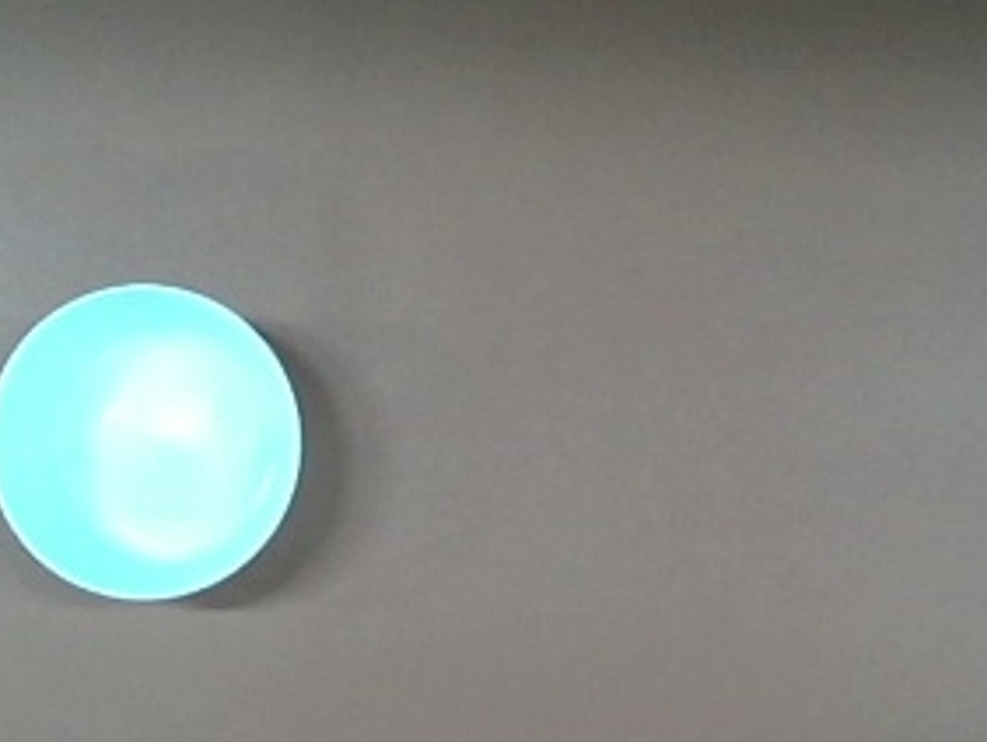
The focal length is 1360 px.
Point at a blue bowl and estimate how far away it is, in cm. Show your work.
Location: (145, 442)
Opposite edges: (145, 285), (145, 600)
Size in pixels = 600 - 285 = 315 px
Physical size ≈ 12.2 cm
Depth = focal length * physical size / size in pixels = 1360 * 12.2 / 315 = 52.7 cm
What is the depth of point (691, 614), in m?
0.558
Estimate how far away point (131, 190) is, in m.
0.556
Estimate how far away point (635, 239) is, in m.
0.555
